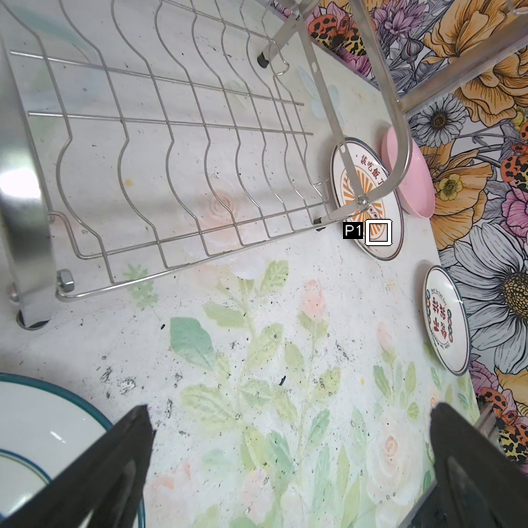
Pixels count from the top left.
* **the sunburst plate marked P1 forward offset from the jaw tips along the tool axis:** 40 cm.
